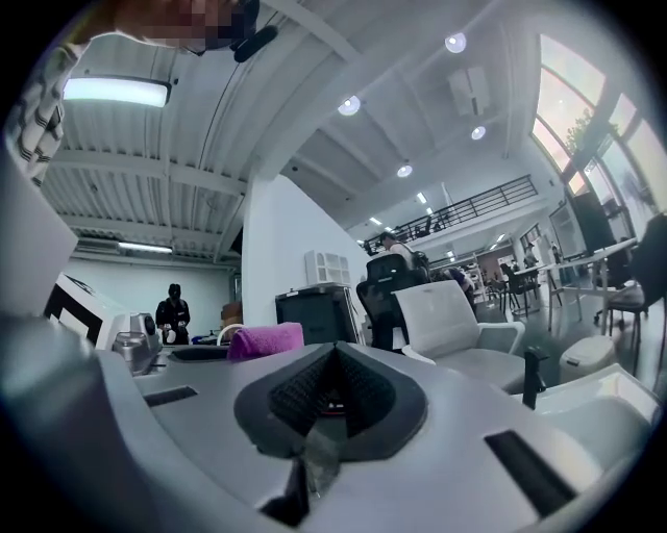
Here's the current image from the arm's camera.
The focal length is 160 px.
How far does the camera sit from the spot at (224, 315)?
Roughly 1.91 m from the viewpoint.

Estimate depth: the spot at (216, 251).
About 3.22 m.

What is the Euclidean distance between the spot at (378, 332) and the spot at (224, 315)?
Close to 2.04 m.

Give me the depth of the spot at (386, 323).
The spot at (386, 323) sits about 1.08 m away.

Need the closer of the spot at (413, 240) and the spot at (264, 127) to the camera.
The spot at (264, 127) is closest.

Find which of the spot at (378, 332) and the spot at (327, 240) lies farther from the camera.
The more distant is the spot at (327, 240).

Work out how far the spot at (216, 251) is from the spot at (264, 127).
3.09 m or so.

